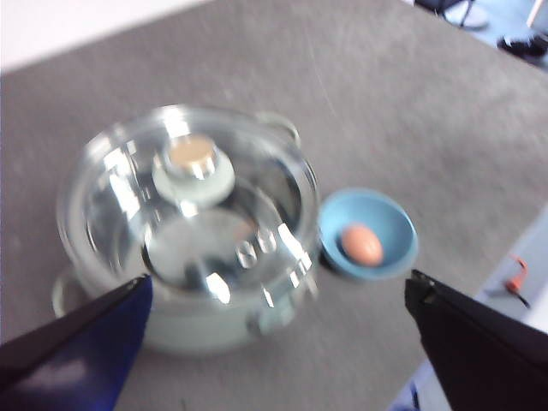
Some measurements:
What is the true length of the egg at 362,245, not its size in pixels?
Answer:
61 millimetres.
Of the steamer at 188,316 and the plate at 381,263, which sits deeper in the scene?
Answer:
The plate.
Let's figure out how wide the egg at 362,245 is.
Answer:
43 millimetres.
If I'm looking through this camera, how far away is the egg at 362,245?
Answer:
474 millimetres.
